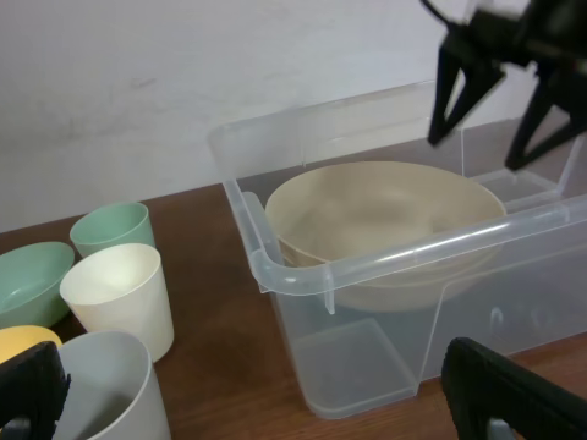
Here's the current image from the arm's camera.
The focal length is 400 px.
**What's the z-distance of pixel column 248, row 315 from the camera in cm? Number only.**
36.2

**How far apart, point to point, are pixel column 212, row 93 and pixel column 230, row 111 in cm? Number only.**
3.8

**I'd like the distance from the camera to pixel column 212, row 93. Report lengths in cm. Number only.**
56.7

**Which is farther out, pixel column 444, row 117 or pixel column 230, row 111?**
pixel column 230, row 111

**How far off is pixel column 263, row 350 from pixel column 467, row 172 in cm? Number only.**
34.7

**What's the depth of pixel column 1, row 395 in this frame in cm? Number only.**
6.8

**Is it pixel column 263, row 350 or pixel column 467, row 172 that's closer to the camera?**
pixel column 263, row 350

